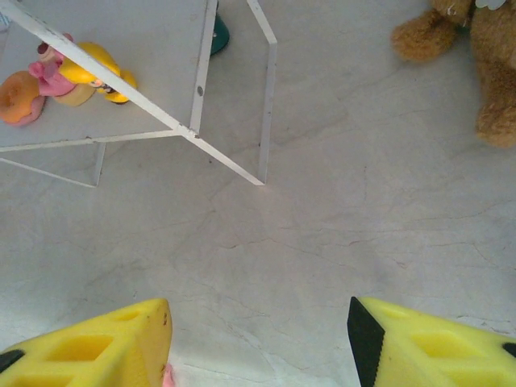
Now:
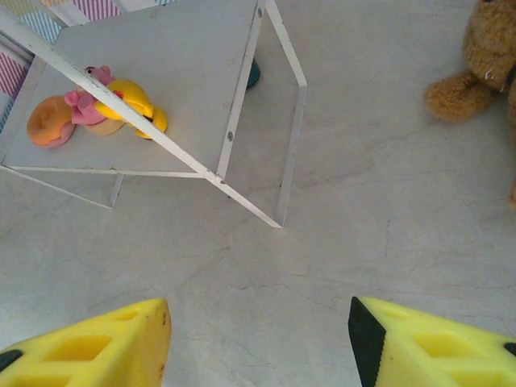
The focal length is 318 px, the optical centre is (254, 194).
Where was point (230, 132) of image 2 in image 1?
[199, 87]
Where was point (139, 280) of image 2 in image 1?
[132, 253]
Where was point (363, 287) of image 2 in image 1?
[346, 232]
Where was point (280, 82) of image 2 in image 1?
[250, 42]
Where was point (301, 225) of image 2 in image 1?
[283, 180]
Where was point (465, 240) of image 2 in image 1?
[438, 175]
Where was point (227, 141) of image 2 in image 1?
[198, 96]
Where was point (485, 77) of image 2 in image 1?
[448, 13]
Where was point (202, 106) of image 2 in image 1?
[170, 64]
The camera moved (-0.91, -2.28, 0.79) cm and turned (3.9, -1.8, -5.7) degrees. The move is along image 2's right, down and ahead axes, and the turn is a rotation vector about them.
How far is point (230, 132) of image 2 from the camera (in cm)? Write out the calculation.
Same point in image 1: (199, 87)
Lens distortion: small
With the camera's turn undone = (199, 87) rotated by (-3.9, 1.8, 5.7) degrees = (220, 107)
Parallax in y = 107 - 132 = -25 px
Pixels from centre = 107 - 194 = -87 px
Depth = (focal length * move down - pixels from centre * move ahead) / parallax = (318 * (-2.28) - (-87) * 0.79) / (-25) = (-725.04 - (-68.73)) / (-25) = -656.31 / (-25) = 26.3 cm
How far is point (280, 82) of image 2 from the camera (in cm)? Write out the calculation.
Same point in image 1: (250, 42)
Lens distortion: small
With the camera's turn undone = (250, 42) rotated by (-3.9, 1.8, 5.7) degrees = (274, 68)
Parallax in y = 68 - 82 = -14 px
Pixels from centre = 68 - 194 = -126 px
Depth = (focal length * move down - pixels from centre * move ahead) / parallax = (318 * (-2.28) - (-126) * 0.79) / (-14) = (-725.04 - (-99.54)) / (-14) = -625.5 / (-14) = 44.7 cm
